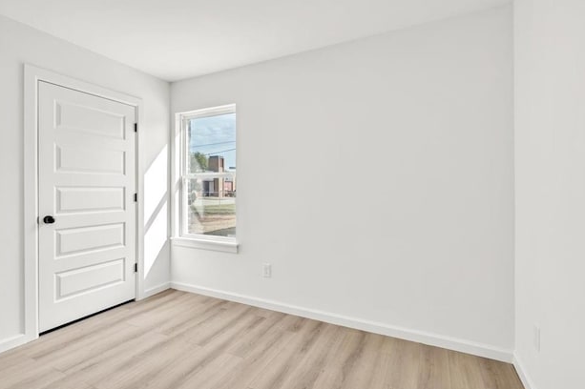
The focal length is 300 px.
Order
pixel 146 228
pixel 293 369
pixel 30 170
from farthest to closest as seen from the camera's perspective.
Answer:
pixel 146 228 > pixel 30 170 > pixel 293 369

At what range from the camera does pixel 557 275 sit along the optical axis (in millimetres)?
1348

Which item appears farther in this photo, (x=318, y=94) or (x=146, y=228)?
(x=146, y=228)

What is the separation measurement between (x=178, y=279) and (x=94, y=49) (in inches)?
98.3

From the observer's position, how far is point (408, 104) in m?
2.31

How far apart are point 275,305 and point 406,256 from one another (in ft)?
4.38

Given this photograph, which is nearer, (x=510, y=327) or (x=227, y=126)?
(x=510, y=327)

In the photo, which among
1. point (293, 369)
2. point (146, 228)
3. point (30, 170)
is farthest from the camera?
point (146, 228)

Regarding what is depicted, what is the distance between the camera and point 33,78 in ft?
7.79

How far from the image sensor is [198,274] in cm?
339

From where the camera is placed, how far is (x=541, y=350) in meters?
1.54

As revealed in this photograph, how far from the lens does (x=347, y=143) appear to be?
2544mm

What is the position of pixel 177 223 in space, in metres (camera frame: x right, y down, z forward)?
(-1.37, 0.35, 3.58)

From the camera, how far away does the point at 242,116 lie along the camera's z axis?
3.04 m

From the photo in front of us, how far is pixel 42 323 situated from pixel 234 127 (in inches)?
94.6

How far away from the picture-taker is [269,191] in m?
2.93

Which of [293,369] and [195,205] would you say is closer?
[293,369]

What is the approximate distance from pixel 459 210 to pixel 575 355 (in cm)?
111

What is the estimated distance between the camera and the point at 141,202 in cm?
322

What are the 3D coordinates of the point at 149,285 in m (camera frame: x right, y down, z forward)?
(-1.58, 1.01, 3.33)

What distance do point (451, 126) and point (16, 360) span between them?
3.48 meters

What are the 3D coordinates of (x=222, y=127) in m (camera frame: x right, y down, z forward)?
(-0.78, -0.75, 3.35)

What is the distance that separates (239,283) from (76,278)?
145 centimetres
